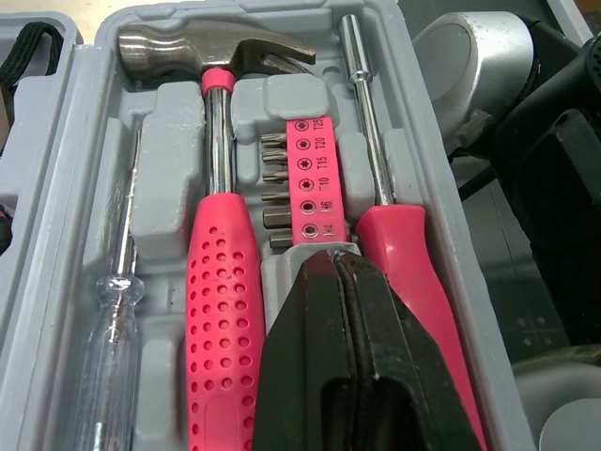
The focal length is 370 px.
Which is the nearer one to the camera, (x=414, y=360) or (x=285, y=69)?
(x=414, y=360)

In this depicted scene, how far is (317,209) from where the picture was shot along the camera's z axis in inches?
4.41

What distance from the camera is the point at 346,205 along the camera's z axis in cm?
11.6

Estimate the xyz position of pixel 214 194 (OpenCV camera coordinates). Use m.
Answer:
(-0.028, -0.010, 0.114)

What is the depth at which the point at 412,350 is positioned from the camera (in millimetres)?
63

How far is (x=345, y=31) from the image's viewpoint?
14.0cm

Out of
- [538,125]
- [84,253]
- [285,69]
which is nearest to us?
[84,253]

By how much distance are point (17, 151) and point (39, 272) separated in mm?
40

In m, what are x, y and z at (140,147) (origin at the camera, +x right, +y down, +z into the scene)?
(-0.055, -0.026, 0.122)

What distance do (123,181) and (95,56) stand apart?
0.181ft

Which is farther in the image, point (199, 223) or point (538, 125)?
point (538, 125)

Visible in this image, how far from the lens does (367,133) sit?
125 mm

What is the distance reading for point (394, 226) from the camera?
0.11 metres

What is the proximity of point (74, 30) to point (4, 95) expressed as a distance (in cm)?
3.5

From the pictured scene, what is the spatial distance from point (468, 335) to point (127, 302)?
0.09m

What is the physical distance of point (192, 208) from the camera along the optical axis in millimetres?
117

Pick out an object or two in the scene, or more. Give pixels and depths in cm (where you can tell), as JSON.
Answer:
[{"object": "pink bit strip", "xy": [309, 179], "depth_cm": 11.7}, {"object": "clear-handled screwdriver", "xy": [108, 357]}, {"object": "pink-handled steel hammer", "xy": [221, 272], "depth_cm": 10.3}, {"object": "pink-handled screwdriver", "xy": [394, 244], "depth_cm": 10.2}]

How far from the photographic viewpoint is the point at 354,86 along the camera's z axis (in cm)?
13.5
